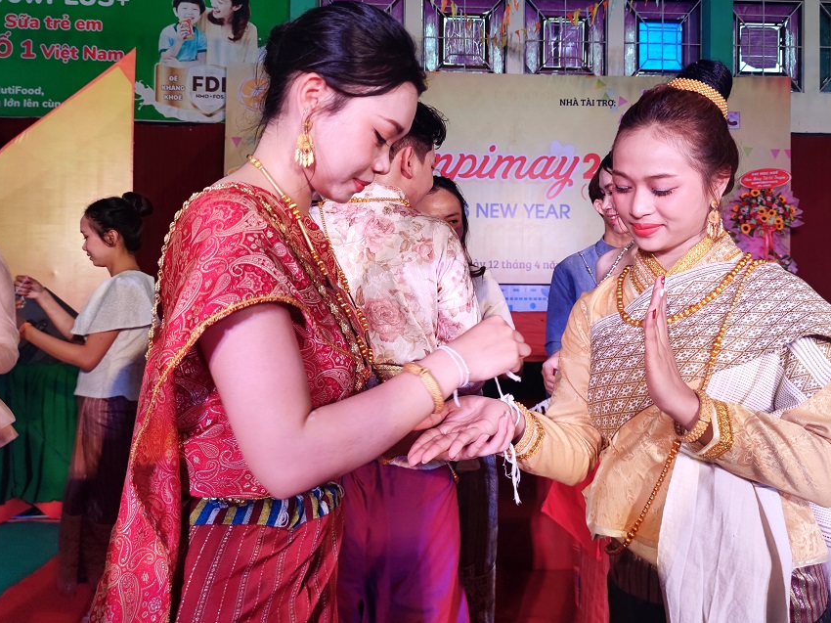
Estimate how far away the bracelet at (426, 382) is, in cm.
75.5
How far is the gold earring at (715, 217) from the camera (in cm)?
95.5
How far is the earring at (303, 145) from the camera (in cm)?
78.0
